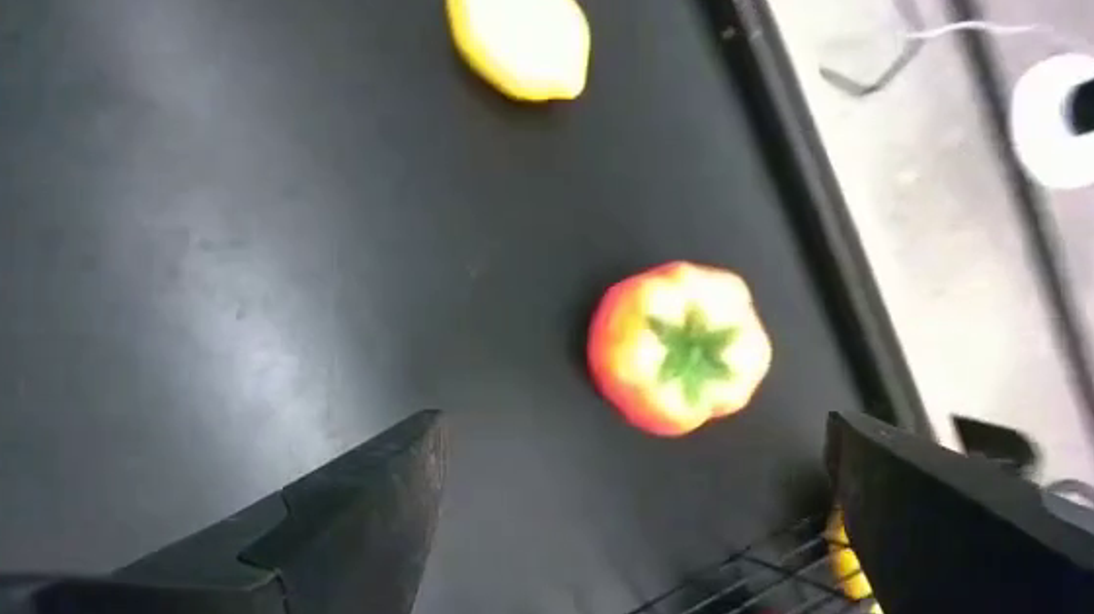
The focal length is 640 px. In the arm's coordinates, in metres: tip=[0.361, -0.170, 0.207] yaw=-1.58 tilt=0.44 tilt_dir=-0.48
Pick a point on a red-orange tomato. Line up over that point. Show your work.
Red-orange tomato: pixel (681, 349)
Where the gripper would land: (523, 390)
Error right in the image ~ 0.062 m
Error up in the image ~ 0.020 m
Image right, in the arm's axes = (cos(yaw), sin(yaw)) = (cos(-1.58), sin(-1.58)) = (-0.009, -1.000)
Image up, in the arm's axes = (-sin(yaw), cos(yaw)) = (1.000, -0.009)
Move = error right * image right + error up * image up = 0.062 * (-0.009, -1.000) + 0.020 * (1.000, -0.009) = (0.019, -0.062) m
Target = tip + move = (0.361, -0.170) + (0.019, -0.062) = (0.380, -0.232) m
Distance to move = sqrt(0.019**2 + (-0.062)**2) = 0.065 m
Already lined up (within 0.02 m)? 0.065 >= 0.02, so no
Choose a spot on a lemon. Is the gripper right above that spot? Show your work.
Lemon: pixel (521, 38)
Where the gripper would land: (523, 390)
Error right in the image ~ -0.007 m
Error up in the image ~ 0.153 m
Image right, in the arm's axes = (cos(yaw), sin(yaw)) = (cos(-1.58), sin(-1.58)) = (-0.009, -1.000)
Image up, in the arm's axes = (-sin(yaw), cos(yaw)) = (1.000, -0.009)
Move = error right * image right + error up * image up = -0.007 * (-0.009, -1.000) + 0.153 * (1.000, -0.009) = (0.153, 0.006) m
Target = tip + move = (0.361, -0.170) + (0.153, 0.006) = (0.514, -0.164) m
Distance to move = sqrt(0.153**2 + 0.006**2) = 0.153 m
Lined up (within 0.02 m)? 0.153 >= 0.02, so no
